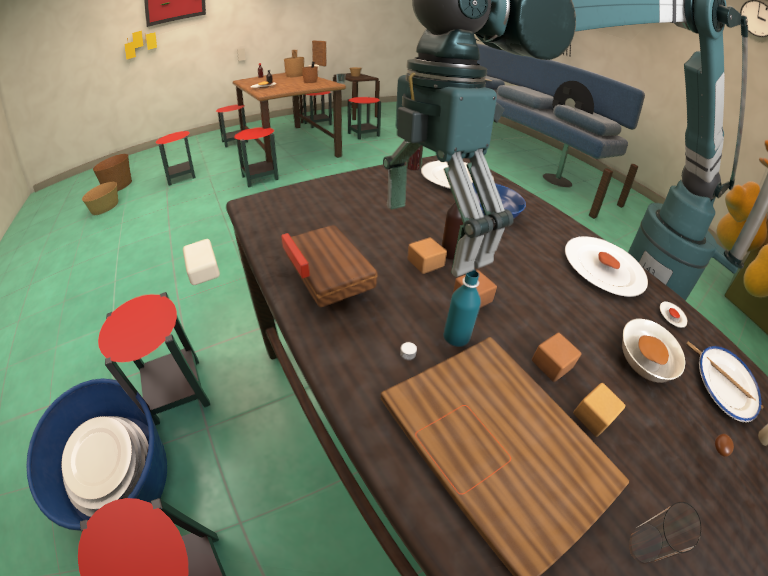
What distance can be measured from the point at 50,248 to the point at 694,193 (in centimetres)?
424.0

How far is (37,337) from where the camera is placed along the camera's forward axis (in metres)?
1.586

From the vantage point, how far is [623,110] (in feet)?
8.699

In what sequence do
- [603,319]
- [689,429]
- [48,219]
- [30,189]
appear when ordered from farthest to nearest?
[30,189]
[48,219]
[603,319]
[689,429]

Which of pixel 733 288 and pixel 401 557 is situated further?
pixel 733 288

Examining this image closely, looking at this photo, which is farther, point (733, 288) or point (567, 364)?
point (733, 288)

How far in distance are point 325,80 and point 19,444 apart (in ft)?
12.682

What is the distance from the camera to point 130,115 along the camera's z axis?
3706 mm

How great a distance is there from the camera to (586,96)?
105.64 inches

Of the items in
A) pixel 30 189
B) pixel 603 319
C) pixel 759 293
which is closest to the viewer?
pixel 603 319

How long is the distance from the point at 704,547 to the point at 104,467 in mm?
1821

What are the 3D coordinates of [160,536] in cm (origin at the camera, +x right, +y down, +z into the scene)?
(-56.3, 62.6, 64.7)

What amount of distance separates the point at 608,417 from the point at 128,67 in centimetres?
556.3

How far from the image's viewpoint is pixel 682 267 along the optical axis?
2.912 ft

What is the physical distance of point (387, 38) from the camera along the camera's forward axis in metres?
4.950

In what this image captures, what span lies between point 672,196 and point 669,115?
3.412 metres

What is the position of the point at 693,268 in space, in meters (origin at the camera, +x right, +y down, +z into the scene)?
(0.991, -0.062, 0.873)

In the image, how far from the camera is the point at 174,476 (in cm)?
116.4

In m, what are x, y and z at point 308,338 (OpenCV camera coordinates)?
(-0.152, 0.102, 0.720)

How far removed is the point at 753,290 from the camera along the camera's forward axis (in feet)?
5.512

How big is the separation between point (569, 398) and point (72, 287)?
9.600 ft

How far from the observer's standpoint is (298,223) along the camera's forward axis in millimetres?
1047

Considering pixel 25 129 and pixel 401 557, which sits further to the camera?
pixel 25 129
